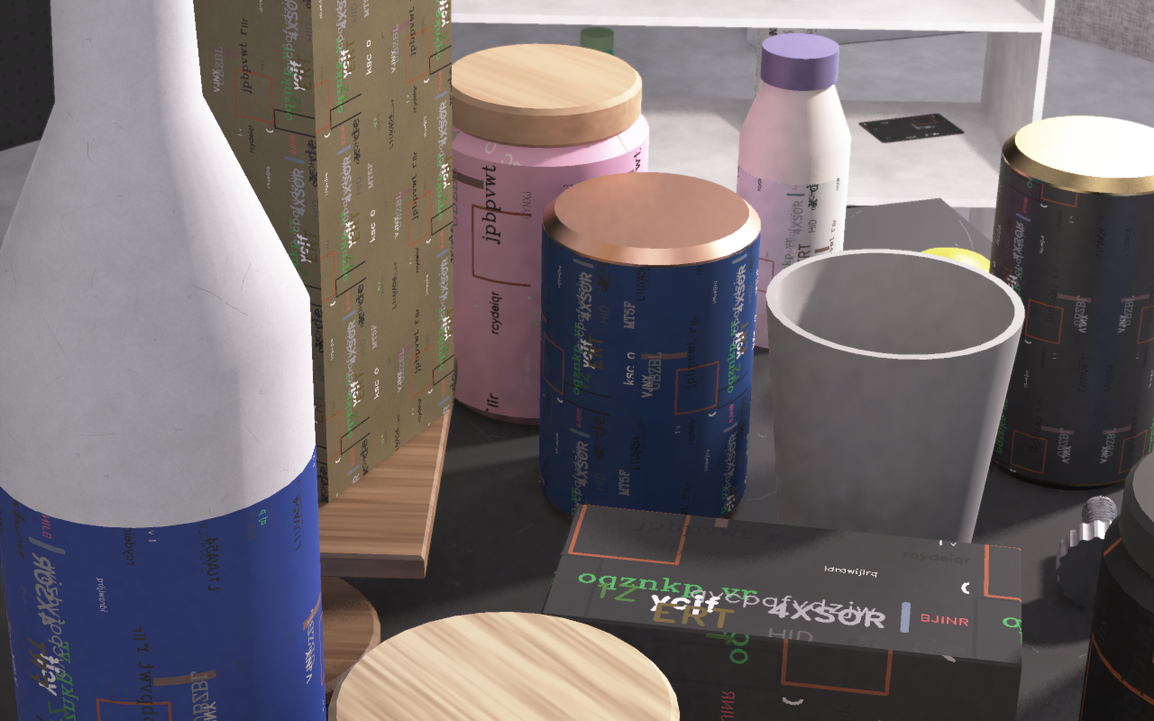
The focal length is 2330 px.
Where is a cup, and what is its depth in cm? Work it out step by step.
Location: (887, 408)
Edge pixels: (771, 380), (1003, 403)
Apparent span = √((1003 - 771)² + (403 - 380)²) = 233 px
Physical span ≈ 7.1 cm
Distance from the camera = focal length · physical span / apparent span = 2330 · 7.1 / 233 = 71.0 cm
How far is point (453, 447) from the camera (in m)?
0.865
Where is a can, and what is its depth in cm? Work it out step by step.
Location: (647, 344)
Edge pixels: (540, 345), (753, 347)
Apparent span = √((753 - 540)² + (347 - 345)²) = 213 px
Physical span ≈ 7.2 cm
Distance from the camera = focal length · physical span / apparent span = 2330 · 7.2 / 213 = 78.8 cm
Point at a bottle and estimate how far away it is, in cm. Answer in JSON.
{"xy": [794, 159], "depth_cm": 90.4}
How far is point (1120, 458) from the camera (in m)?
0.837
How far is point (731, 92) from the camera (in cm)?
369.3
